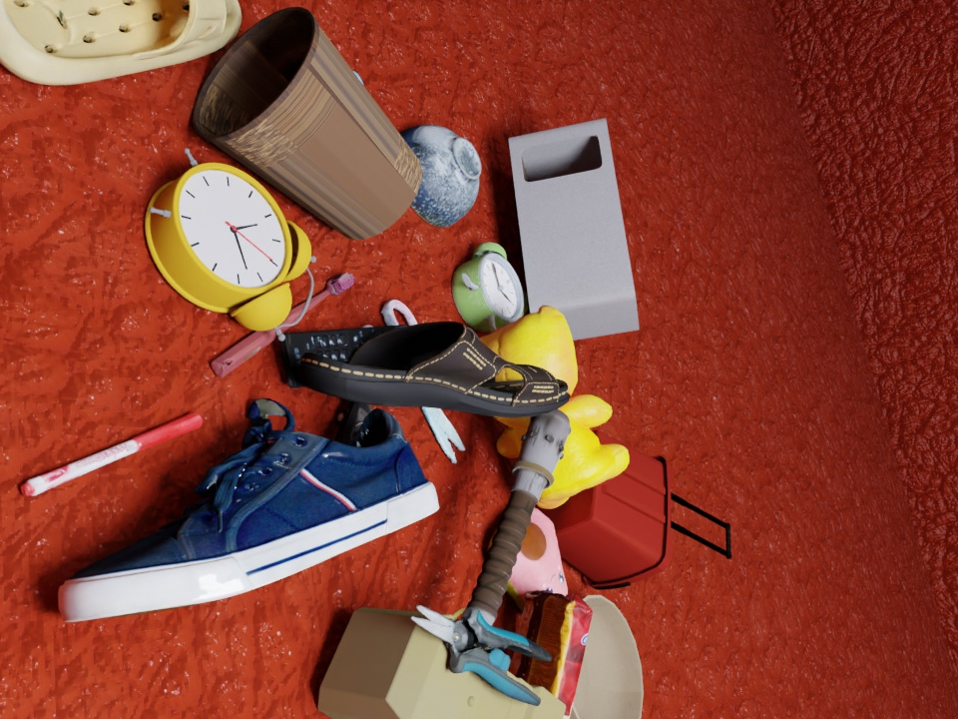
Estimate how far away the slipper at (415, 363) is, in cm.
78.7
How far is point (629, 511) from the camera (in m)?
0.959
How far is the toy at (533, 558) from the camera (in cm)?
91.6
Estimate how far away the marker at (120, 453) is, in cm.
61.3
